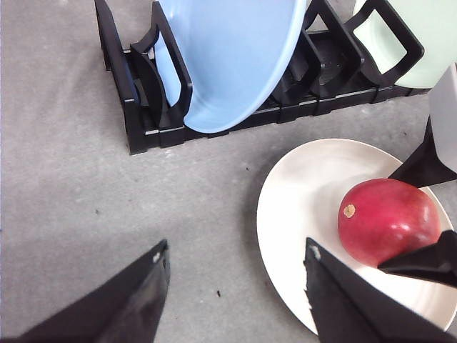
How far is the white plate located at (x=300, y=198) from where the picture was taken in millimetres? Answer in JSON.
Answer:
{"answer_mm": 327}
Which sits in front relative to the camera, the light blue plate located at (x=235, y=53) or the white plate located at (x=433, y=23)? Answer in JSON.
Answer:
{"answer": "light blue plate"}
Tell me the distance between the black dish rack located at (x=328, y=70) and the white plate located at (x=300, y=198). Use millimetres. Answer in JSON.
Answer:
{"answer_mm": 189}
